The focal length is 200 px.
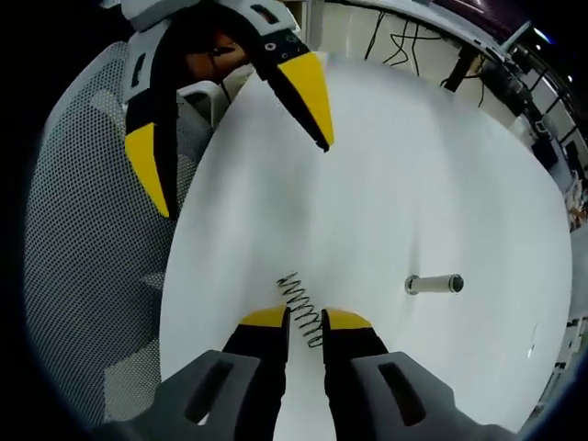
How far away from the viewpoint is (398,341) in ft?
0.423

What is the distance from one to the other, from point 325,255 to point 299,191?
6.0 centimetres

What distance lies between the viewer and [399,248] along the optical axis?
0.501 feet

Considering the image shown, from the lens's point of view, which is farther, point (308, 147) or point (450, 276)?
point (308, 147)

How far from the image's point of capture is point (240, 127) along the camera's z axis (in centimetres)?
19.3

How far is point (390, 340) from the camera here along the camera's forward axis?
130 mm

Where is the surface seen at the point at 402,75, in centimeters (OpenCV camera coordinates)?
(18.2, -26.7, 23.7)

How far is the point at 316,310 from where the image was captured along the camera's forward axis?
139mm

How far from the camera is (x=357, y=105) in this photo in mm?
203

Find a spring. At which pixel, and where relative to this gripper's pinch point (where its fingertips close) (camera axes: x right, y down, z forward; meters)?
(302,298), offset (-0.003, -0.005, 0.017)

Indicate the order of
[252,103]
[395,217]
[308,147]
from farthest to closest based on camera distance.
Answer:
[252,103] → [308,147] → [395,217]

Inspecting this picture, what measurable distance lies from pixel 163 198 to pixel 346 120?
19.7 cm

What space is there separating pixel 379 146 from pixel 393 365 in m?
0.195

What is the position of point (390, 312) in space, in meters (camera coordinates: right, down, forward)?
(0.074, 0.074, 0.137)

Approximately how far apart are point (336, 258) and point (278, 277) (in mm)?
48

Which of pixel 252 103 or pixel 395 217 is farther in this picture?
pixel 252 103

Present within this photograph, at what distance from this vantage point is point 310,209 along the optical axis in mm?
163

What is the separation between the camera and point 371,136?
187 mm
